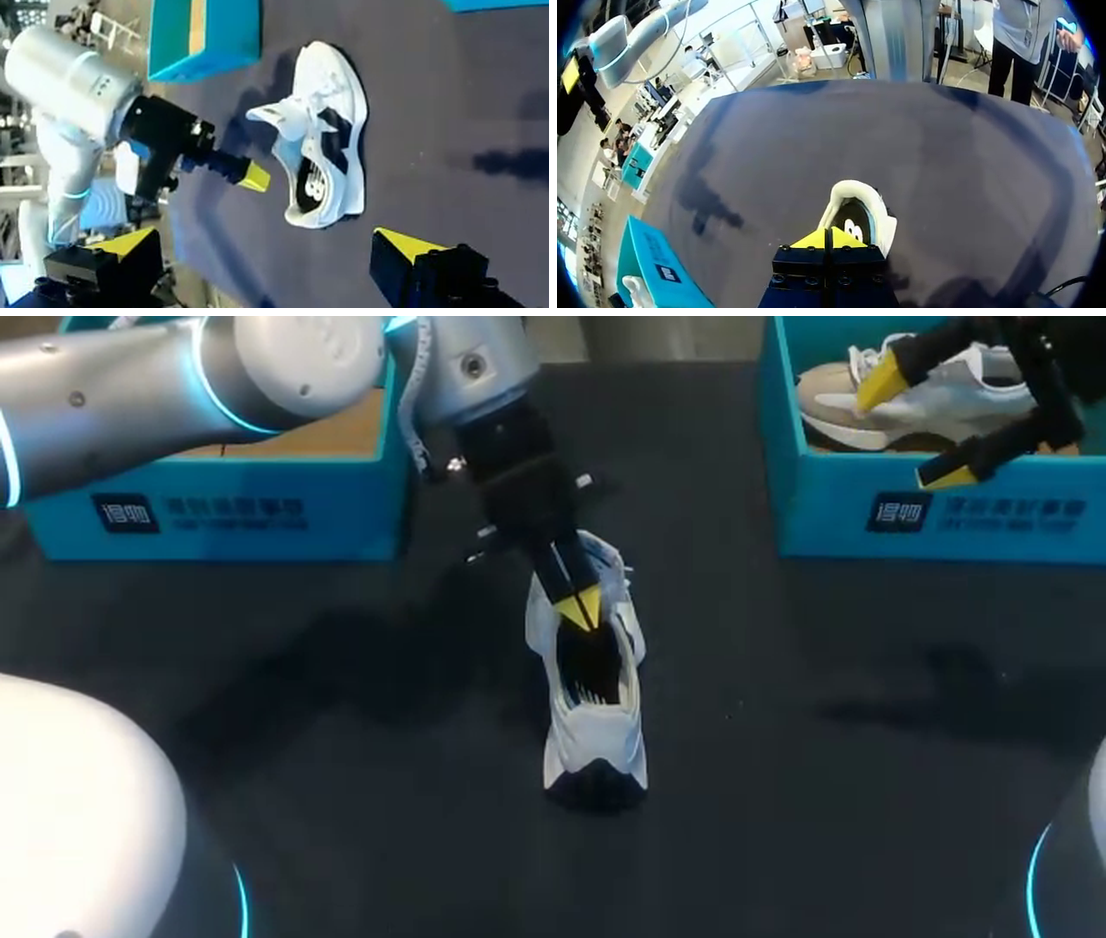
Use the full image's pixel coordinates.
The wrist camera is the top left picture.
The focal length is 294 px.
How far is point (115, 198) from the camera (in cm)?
311.9
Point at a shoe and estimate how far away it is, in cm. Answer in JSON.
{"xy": [325, 134], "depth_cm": 40.6}
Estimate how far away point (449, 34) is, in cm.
32.6
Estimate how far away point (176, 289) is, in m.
3.235
